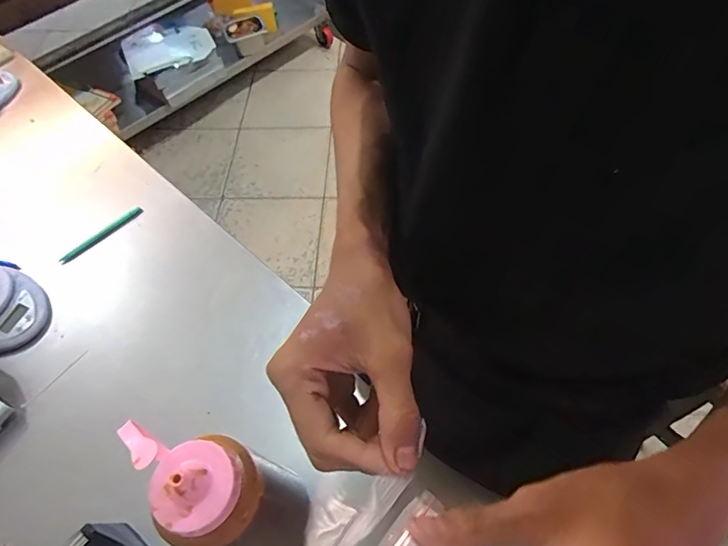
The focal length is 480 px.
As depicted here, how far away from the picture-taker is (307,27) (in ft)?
7.256

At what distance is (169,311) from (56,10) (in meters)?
1.923

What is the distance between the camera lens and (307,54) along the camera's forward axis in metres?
2.257

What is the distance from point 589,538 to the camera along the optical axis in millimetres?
201

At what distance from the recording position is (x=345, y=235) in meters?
0.307

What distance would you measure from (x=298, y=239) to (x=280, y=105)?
0.737m

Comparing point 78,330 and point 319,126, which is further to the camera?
point 319,126

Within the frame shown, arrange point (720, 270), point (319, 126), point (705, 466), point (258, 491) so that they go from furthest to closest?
point (319, 126), point (258, 491), point (720, 270), point (705, 466)

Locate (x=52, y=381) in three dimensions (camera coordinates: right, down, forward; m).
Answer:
(-0.387, 0.134, 0.590)

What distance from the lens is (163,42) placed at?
193.4cm

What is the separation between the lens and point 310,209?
179.2cm

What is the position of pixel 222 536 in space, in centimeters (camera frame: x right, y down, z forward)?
(-9.7, 17.9, 32.6)

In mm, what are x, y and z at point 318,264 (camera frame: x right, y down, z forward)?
(-160, -30, 1660)

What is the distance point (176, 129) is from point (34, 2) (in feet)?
2.060

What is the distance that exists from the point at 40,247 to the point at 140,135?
1050mm

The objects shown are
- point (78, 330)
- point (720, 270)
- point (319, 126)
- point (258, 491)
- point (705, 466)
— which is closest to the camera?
point (705, 466)

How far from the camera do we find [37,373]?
1.960 feet

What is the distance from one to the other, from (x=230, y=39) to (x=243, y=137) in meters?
0.386

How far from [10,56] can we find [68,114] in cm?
13.4

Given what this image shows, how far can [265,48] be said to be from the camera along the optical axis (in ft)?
6.993

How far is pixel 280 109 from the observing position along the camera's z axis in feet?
6.923

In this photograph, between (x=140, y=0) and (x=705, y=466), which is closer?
(x=705, y=466)

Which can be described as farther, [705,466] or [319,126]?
[319,126]
